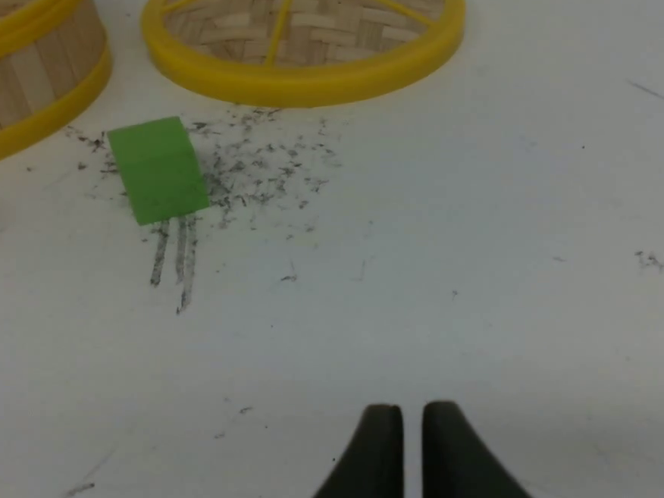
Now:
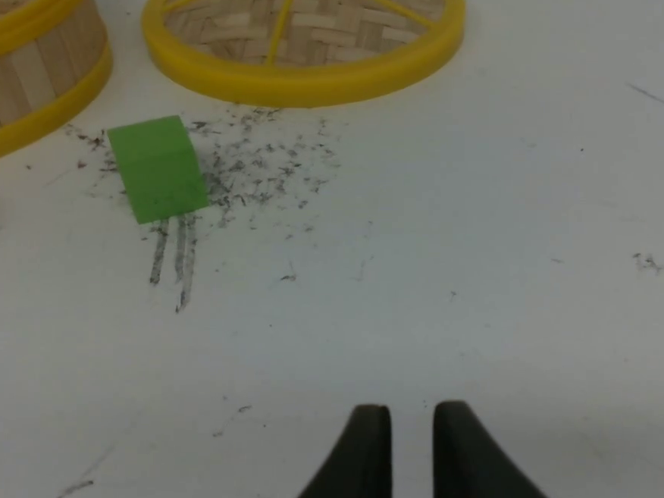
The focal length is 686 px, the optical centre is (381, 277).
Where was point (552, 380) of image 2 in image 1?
[554, 379]
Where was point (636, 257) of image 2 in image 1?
[638, 255]
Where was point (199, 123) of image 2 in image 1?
[199, 124]
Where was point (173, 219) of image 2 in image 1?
[174, 220]
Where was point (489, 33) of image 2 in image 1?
[489, 31]
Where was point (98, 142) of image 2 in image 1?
[98, 143]
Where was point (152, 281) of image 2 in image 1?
[153, 283]
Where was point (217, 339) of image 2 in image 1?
[218, 341]
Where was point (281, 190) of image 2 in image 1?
[282, 190]
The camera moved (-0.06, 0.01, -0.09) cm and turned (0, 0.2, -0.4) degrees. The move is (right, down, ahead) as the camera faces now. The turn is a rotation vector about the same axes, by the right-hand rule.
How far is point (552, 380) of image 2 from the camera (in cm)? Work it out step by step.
In image 1: (554, 379)
Lens distortion: small
Without the rotation = (554, 379) rotated by (0, -0.2, 0.4) degrees = (551, 380)
Parallax in x = 551 - 552 = -1 px, too small to triangulate
Estimated depth ~ 26.3 cm
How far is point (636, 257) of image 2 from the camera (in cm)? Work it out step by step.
In image 1: (638, 255)
Lens distortion: small
Without the rotation = (638, 255) rotated by (0, -0.2, 0.4) degrees = (635, 257)
Parallax in x = 635 - 636 = -1 px, too small to triangulate
Estimated depth ~ 31.3 cm
